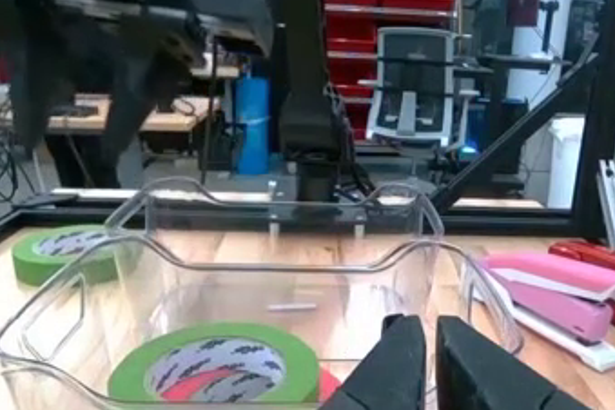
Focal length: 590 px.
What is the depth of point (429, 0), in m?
3.44
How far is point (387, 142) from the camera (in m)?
3.57
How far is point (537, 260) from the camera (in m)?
0.53
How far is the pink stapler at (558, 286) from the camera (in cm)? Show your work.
Actual span ~ 7.0 cm
Edge pixels: (545, 336), (566, 259)
Apparent span = sqrt((566 - 545)**2 + (336 - 259)**2) = 80 px
Distance from the camera = focal length * actual span / apparent span = 590 * 7.0 / 80 = 51.6 cm
